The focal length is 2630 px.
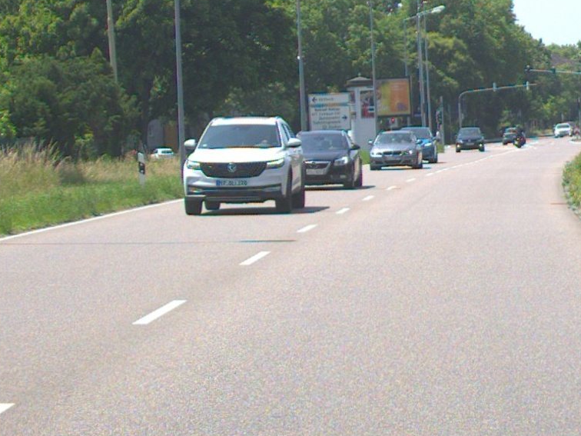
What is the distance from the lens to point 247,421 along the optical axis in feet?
43.5

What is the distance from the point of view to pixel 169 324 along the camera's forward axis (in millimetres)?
20018

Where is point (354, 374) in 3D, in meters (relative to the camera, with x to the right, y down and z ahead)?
(0.38, 0.92, 15.63)

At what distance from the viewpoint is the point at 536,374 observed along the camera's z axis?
51.0ft

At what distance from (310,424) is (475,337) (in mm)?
5285

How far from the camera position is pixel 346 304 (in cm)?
2185

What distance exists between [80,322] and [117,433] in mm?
7175

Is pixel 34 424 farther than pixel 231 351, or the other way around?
pixel 231 351

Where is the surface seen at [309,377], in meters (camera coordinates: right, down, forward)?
(0.11, 0.93, 15.44)

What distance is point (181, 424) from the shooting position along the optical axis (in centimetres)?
1320

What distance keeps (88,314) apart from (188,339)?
2.96 meters

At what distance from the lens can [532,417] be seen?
43.7ft

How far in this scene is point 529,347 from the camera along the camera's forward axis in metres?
17.6

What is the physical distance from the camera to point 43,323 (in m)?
20.1

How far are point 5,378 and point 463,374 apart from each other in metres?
2.70

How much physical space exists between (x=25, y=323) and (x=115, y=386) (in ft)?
16.7

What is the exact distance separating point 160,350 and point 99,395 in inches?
113

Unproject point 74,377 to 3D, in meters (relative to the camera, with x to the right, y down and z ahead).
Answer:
(-1.28, 0.94, 15.73)

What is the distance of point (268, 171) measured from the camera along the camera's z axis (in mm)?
48098
